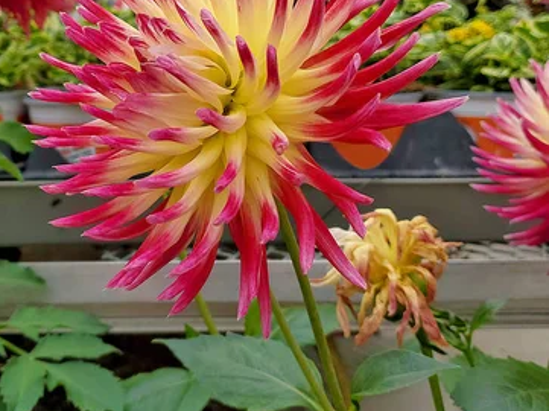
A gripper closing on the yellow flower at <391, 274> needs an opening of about 5.5 cm.
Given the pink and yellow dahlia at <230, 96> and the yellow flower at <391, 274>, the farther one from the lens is the yellow flower.
